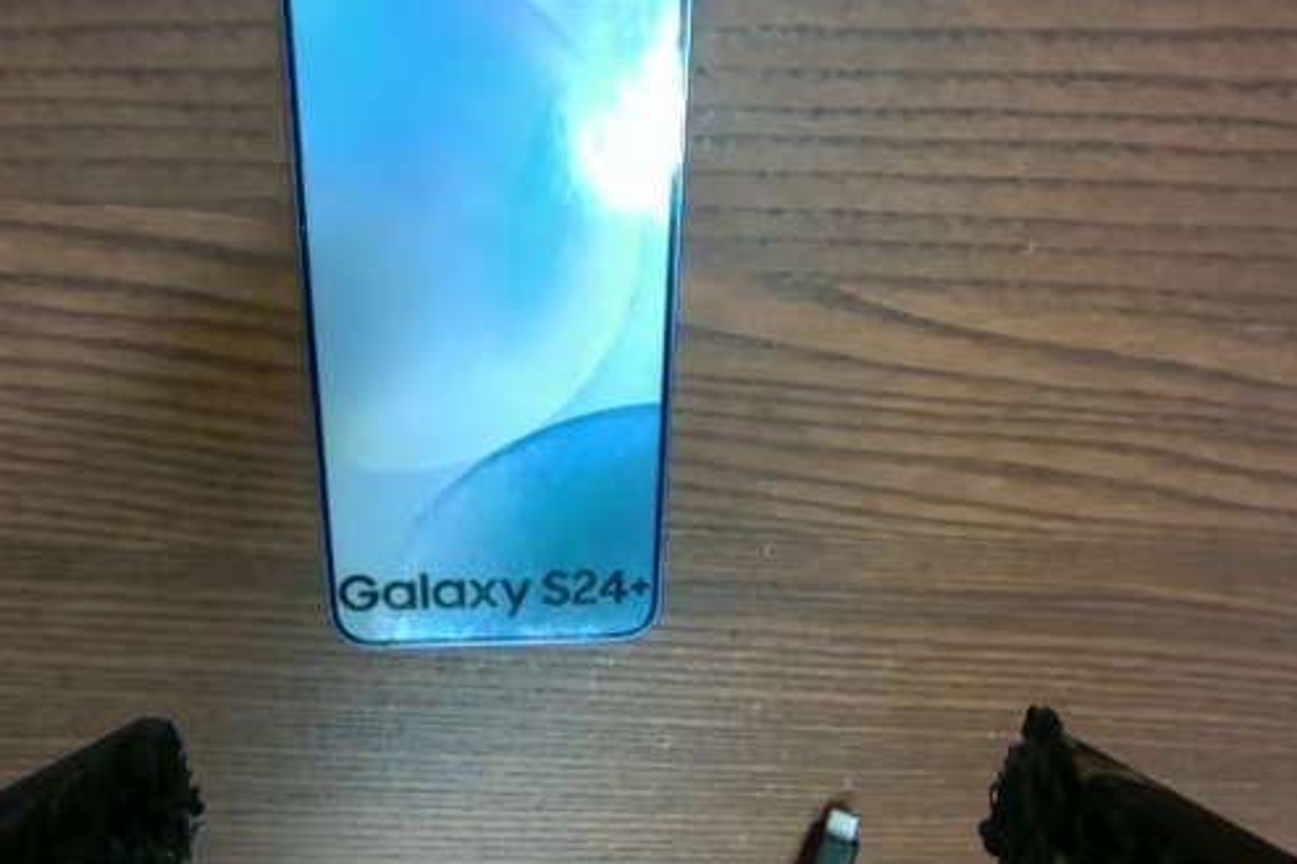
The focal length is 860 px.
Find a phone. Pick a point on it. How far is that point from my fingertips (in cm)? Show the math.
Where the fingertips would meet: at (602, 771), depth: about 9.5 cm
Phone: at (484, 103), depth: about 16.4 cm
Forward = object depth - fingertip depth = 16.4 - 9.5 = 6.9 cm
Right of the fingertips: about -2.3 cm
Down from the fingertips: about -10.4 cm
Straight-line distance = sqrt(forward^2 + right^2 + down^2) = sqrt(6.9^2 + (-2.3)^2 + (-10.4)^2) = 12.7 cm
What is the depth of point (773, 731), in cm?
22.5
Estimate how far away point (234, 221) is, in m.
0.17
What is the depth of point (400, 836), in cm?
22.1
